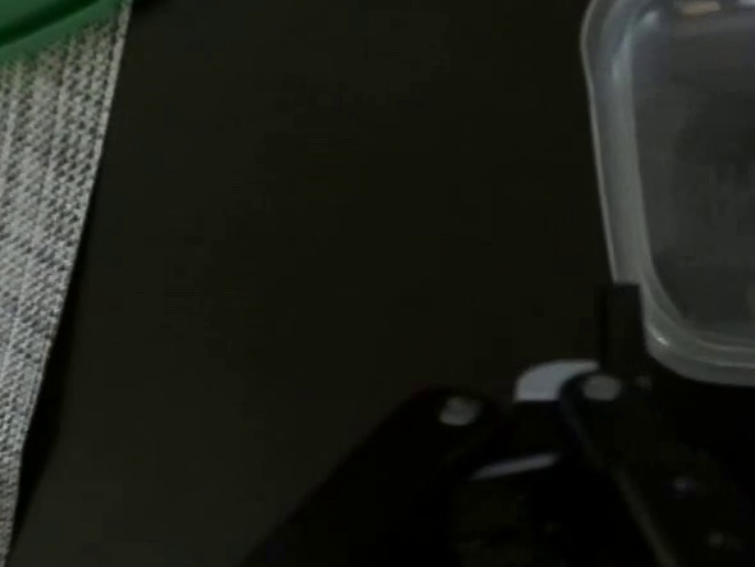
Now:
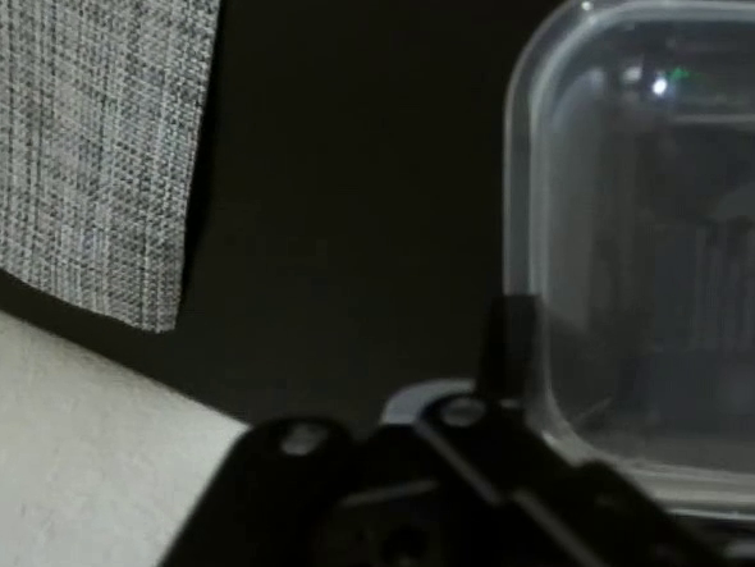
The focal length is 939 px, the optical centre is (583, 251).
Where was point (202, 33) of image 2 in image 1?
[60, 265]
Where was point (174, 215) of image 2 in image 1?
[10, 449]
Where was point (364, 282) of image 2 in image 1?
[202, 547]
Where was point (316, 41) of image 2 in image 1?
[173, 287]
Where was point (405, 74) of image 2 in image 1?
[259, 333]
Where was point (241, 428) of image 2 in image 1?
out of view
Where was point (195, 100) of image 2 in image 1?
[45, 331]
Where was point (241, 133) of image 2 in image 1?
[90, 370]
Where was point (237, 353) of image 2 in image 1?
out of view
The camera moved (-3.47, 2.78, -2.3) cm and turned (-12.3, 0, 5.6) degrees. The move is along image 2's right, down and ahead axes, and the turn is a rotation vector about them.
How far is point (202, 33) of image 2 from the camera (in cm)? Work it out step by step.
Match in image 1: (60, 265)
Lens distortion: small
With the camera's turn undone = (60, 265) rotated by (12.3, 0, -5.6) degrees = (47, 114)
Disparity in x = 47 - 202 = -155 px
Pixels from centre = 47 - 583 = -536 px
Depth = (focal length * move right - pixels from centre * move ahead) / disparity = (939 * (-3.47) - (-536) * (-2.3)) / (-155) = (-3258.33 - 1232.8) / (-155) = -4491.13 / (-155) = 29.0 cm
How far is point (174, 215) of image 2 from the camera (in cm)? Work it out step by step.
Match in image 1: (10, 449)
Lens distortion: small
With the camera's turn undone = (10, 449) rotated by (12.3, 0, -5.6) degrees = (38, 298)
Disparity in x = 38 - 174 = -136 px
Pixels from centre = 38 - 583 = -545 px
Depth = (focal length * move right - pixels from centre * move ahead) / disparity = (939 * (-3.47) - (-545) * (-2.3)) / (-136) = (-3258.33 - 1253.5) / (-136) = -4511.83 / (-136) = 33.2 cm
